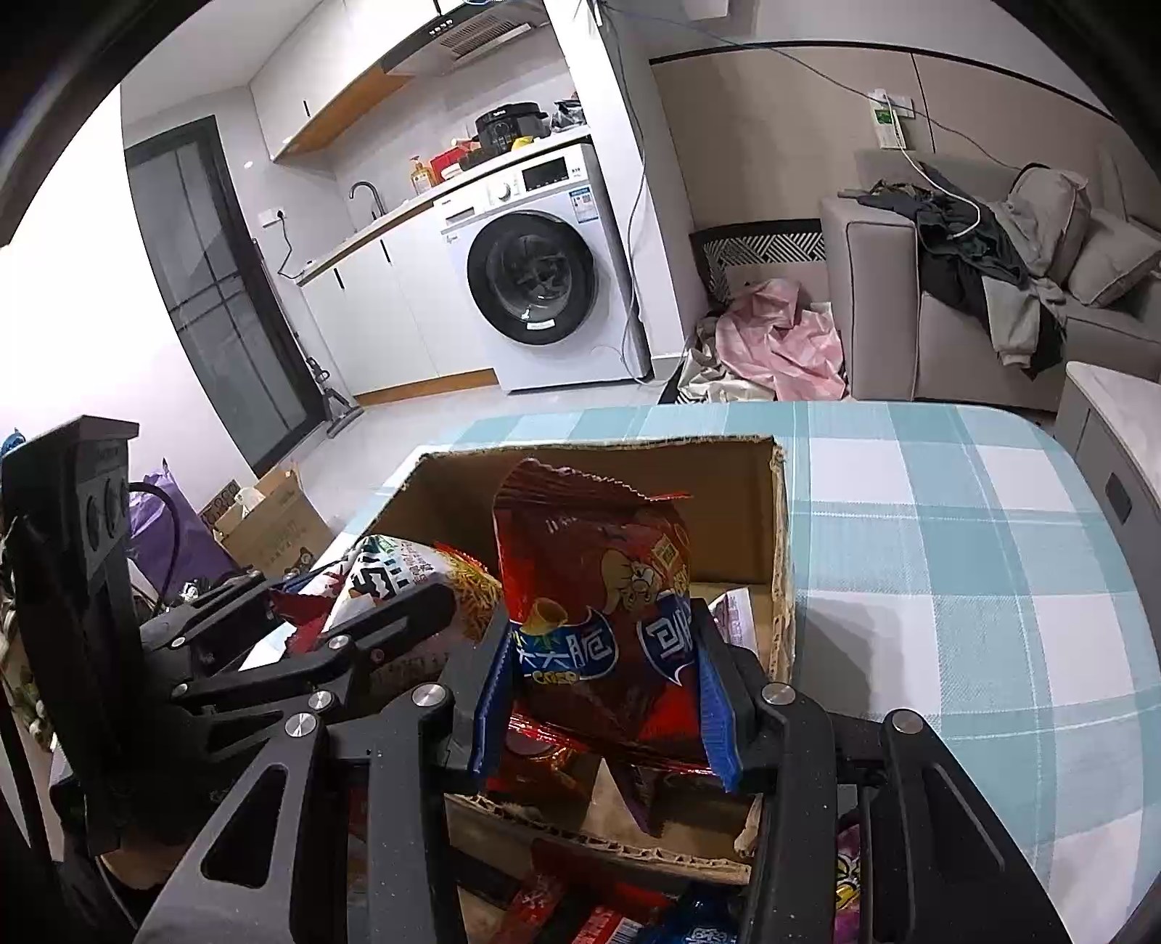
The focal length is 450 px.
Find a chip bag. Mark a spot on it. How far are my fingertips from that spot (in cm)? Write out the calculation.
Where the fingertips would meet: pixel (604, 623), depth ≈ 12.9 cm
Chip bag: pixel (594, 558), depth ≈ 9.6 cm
Forward = object depth - fingertip depth = 9.6 - 12.9 = -3.3 cm
Right of the fingertips ≈ -0.3 cm
Down from the fingertips ≈ -2.4 cm
Distance = sqrt(forward^2 + right^2 + down^2) = sqrt((-3.3)^2 + (-0.3)^2 + (-2.4)^2) = 4.1 cm
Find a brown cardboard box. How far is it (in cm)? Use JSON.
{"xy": [284, 529], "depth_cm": 115.5}
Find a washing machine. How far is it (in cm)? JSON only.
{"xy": [534, 240], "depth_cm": 143.1}
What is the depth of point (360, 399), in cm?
246.3
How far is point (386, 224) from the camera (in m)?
1.591
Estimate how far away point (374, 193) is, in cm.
190.6
